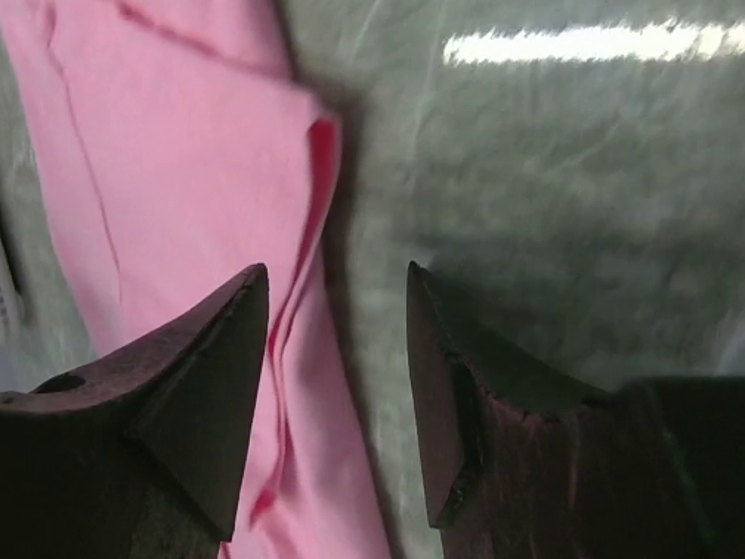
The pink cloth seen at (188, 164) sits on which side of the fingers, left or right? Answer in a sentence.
Measured against the claw, the pink cloth seen at (188, 164) lies left.

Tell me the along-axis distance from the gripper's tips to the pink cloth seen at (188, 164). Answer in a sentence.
Looking down the gripper's axis, the fingertips are behind the pink cloth seen at (188, 164) by 6.2 centimetres.

